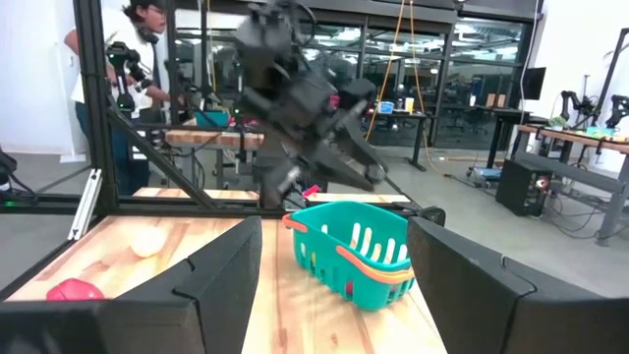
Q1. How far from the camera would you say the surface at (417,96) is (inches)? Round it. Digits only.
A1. 189

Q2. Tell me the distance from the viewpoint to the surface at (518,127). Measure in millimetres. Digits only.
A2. 3482

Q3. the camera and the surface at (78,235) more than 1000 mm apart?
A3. Nope.

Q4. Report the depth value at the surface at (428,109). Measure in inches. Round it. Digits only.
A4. 192

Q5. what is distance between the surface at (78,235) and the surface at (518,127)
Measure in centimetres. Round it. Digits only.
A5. 400

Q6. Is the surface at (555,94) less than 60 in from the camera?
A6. Nope.

